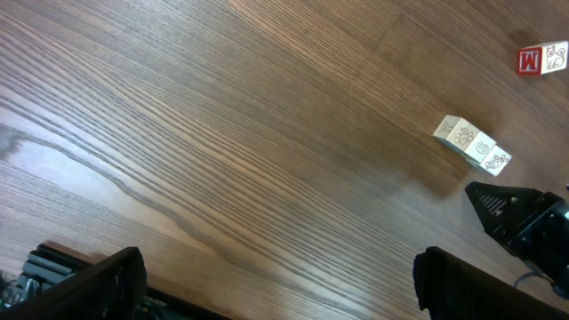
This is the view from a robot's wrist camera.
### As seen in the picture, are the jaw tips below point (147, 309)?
No.

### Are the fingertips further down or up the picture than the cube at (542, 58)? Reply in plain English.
In the picture, the fingertips appear further down.

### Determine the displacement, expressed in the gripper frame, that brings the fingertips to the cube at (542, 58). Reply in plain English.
The gripper-frame move from the fingertips to the cube at (542, 58) is 28.6 centimeters to the right, 3.5 centimeters up and 26.5 centimeters forward.

